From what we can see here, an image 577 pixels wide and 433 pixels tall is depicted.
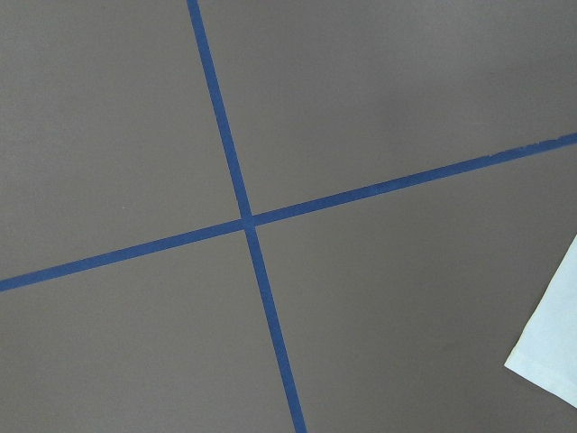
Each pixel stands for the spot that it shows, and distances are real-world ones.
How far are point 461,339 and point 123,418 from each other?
1.011ft

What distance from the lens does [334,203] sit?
1.256 ft

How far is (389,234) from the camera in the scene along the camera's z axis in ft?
1.254

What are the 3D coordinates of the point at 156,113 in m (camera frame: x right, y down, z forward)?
(-0.122, -0.097, 0.385)

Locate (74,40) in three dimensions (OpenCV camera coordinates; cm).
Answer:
(-19.9, -16.6, 38.8)

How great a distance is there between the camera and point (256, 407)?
37.0cm

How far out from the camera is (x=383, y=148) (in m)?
0.387

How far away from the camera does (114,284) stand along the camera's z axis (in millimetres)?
375

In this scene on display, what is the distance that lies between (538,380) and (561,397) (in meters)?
0.026

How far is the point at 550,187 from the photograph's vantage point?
1.272 feet

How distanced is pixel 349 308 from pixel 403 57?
0.238 m

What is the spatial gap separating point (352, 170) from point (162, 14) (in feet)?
0.750

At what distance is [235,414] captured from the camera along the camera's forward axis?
36.9 centimetres

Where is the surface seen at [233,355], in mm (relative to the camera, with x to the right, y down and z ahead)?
(-49, 122, 373)

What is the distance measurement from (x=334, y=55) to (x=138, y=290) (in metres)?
0.280

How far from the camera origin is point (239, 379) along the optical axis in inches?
14.62

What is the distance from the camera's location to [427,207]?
1.261 feet

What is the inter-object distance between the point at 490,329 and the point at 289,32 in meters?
0.330
